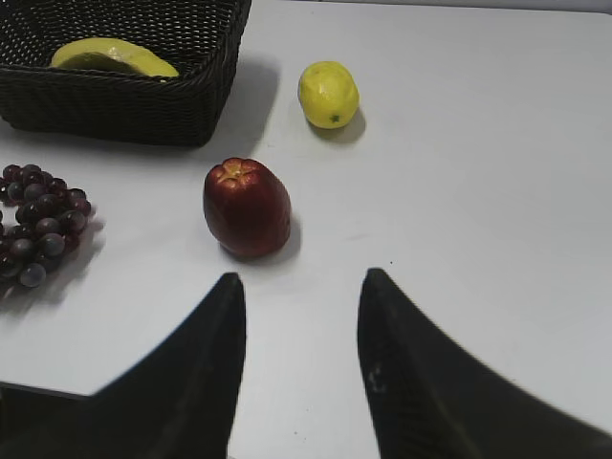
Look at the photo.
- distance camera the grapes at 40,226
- around 41.3 cm
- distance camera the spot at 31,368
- around 38.9 cm
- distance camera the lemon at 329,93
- around 48.1 cm
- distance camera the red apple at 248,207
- around 37.0 cm
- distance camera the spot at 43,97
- around 49.0 cm
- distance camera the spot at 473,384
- around 7.4 cm
